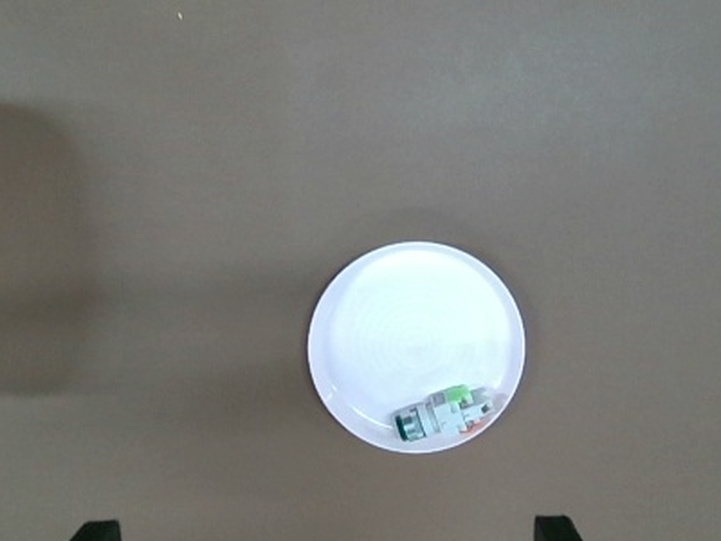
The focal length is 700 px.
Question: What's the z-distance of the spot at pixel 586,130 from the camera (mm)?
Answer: 579 mm

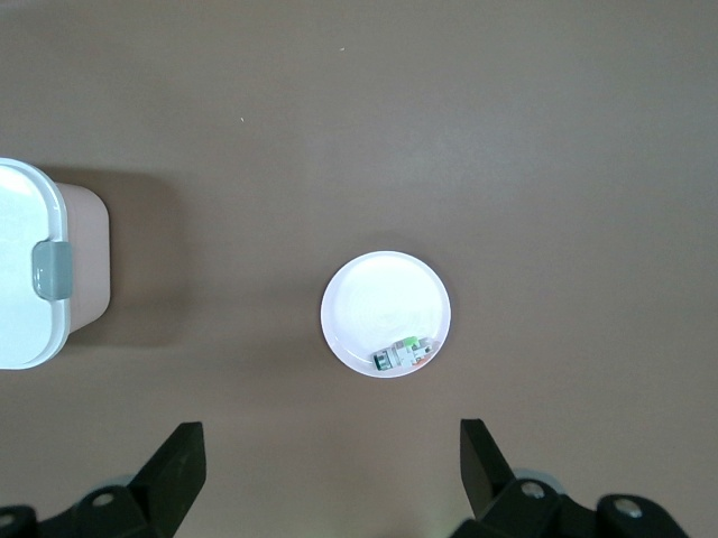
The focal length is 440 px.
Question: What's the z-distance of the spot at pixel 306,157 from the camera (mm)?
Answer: 608 mm

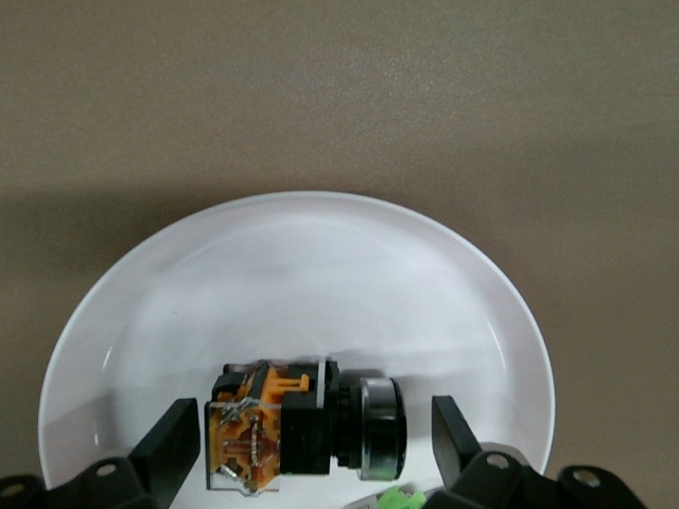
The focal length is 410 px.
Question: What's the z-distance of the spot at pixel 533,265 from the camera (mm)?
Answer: 162 mm

